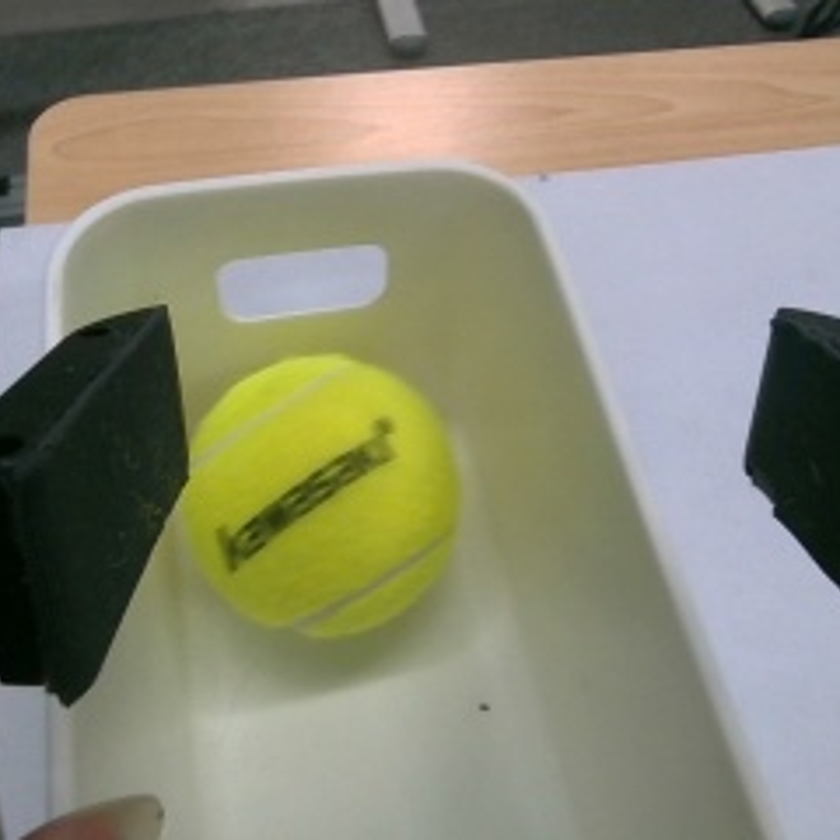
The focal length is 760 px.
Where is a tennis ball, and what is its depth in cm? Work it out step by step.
Location: (320, 502)
Opposite edges: (291, 627), (353, 361)
Span in pixels = sqrt((353 - 291)^2 + (627 - 361)^2) = 273 px
Real span ≈ 6.4 cm
Distance = focal length * real span / span in pixels = 760 * 6.4 / 273 = 17.8 cm
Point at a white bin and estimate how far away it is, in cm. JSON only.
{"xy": [509, 719], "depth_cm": 19.6}
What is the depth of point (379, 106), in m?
0.352
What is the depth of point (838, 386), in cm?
8.8
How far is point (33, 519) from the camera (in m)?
0.070
